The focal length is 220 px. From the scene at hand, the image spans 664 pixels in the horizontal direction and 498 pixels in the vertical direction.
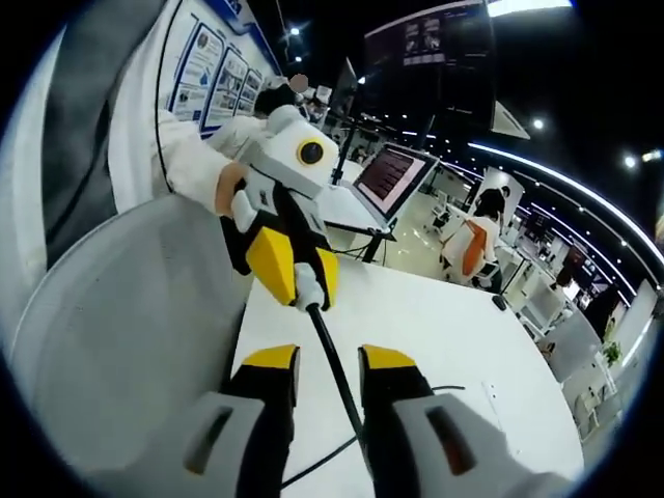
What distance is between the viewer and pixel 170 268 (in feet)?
0.705

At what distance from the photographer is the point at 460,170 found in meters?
4.850

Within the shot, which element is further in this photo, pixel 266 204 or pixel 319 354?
pixel 319 354

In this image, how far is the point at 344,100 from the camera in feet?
4.154

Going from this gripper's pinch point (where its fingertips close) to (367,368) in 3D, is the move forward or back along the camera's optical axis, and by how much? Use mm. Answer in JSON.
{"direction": "back", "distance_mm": 42}

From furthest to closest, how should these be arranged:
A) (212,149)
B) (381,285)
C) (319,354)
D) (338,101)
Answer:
(338,101)
(381,285)
(319,354)
(212,149)

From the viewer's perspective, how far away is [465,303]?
713 millimetres

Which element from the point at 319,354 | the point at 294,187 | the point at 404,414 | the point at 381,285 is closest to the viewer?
the point at 404,414

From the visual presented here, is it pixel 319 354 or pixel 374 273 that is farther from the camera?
pixel 374 273

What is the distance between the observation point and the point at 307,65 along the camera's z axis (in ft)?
10.810

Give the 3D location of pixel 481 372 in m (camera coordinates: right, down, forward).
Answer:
(0.403, 0.332, 0.412)

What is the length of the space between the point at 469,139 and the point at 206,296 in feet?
19.211

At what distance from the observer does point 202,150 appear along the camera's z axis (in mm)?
217

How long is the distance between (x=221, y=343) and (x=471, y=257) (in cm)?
251.8

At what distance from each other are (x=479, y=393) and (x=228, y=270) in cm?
62.6

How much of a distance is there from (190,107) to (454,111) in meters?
2.269

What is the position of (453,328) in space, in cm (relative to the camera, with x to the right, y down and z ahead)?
(36.9, 23.9, 55.5)

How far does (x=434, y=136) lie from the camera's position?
4.780 m

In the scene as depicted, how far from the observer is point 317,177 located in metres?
0.200

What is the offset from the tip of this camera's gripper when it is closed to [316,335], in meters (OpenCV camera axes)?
(-0.033, 0.105, 0.273)

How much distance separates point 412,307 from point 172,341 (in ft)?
1.895

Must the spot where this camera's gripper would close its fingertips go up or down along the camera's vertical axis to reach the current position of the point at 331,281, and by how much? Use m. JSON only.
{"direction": "up", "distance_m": 0.040}

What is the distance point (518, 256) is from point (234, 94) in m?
4.830

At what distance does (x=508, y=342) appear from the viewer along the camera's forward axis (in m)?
0.565

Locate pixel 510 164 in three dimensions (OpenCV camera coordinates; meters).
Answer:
(4.604, -2.191, 3.873)

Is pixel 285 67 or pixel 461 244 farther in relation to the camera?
pixel 285 67

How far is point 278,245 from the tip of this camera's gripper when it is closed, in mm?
74
